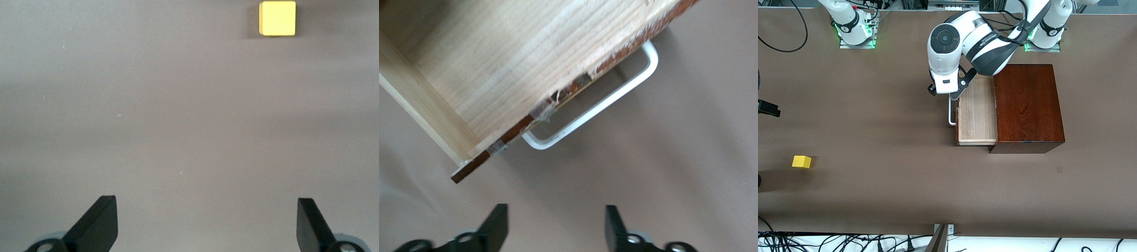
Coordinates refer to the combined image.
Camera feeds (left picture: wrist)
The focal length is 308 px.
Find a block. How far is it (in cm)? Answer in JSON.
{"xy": [278, 18], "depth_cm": 45.5}
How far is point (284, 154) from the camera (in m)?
0.564
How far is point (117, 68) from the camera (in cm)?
52.0
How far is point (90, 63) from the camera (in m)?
0.517
